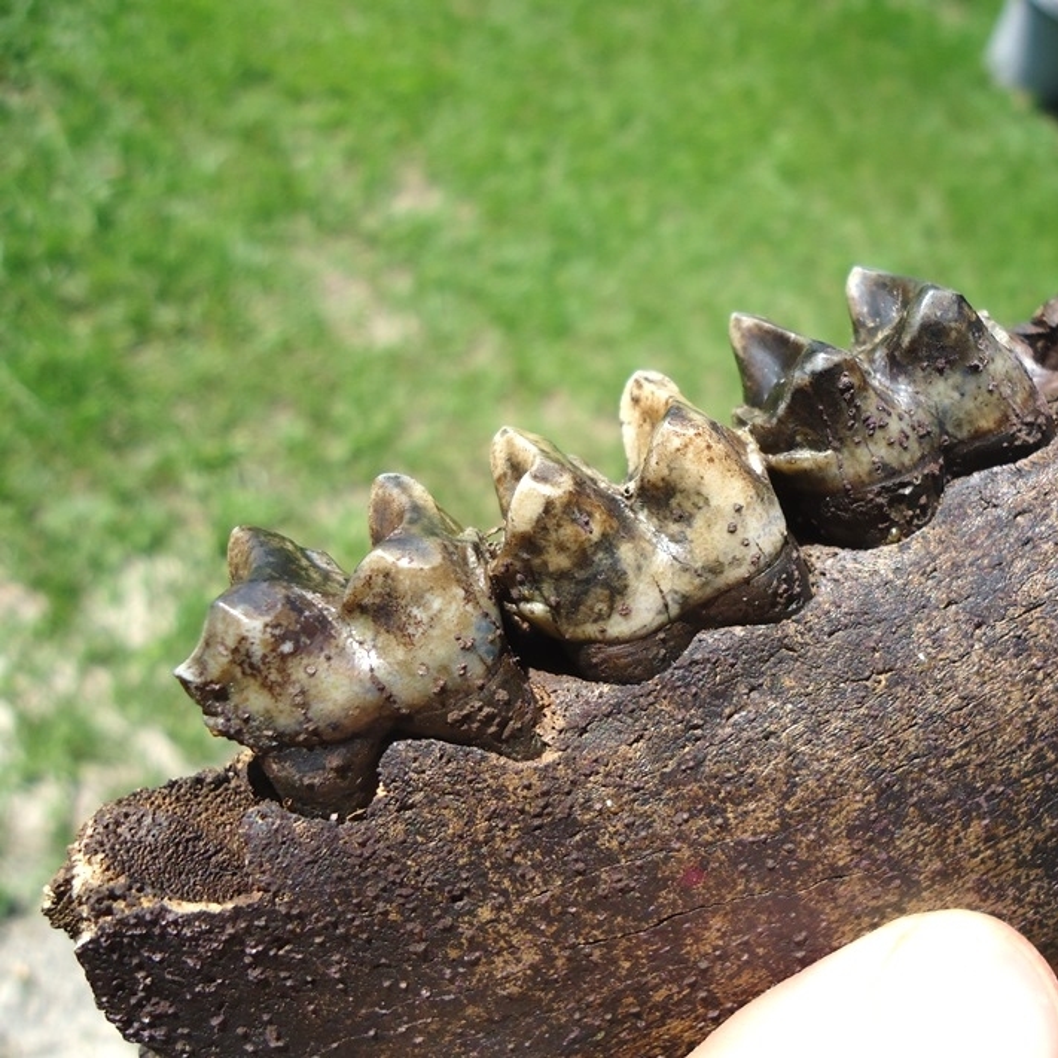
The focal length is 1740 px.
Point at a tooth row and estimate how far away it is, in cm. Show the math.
Position in the image: (604, 542)
Edge pixels: (212, 726), (1027, 357)
Apparent span = sqrt((1027 - 212)**2 + (726 - 357)**2) = 895 px
True span ~ 7.1 cm
Distance from the camera = focal length * true span / apparent span = 1740 * 7.1 / 895 = 13.8 cm
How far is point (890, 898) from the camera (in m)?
0.15
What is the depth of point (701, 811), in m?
0.14
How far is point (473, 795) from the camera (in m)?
0.14
